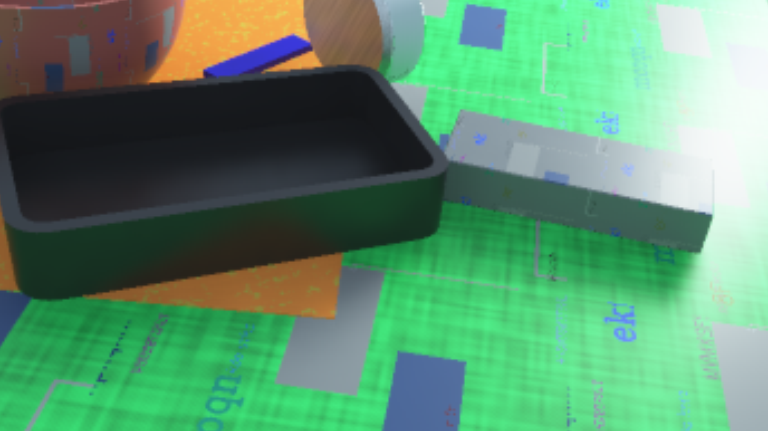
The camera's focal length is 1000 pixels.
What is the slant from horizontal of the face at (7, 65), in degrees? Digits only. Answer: 75
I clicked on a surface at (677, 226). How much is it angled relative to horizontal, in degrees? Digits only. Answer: 90
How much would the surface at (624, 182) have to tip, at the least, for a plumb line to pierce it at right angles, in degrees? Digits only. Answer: 0
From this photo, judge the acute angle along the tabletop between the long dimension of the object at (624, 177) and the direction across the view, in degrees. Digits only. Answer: 14
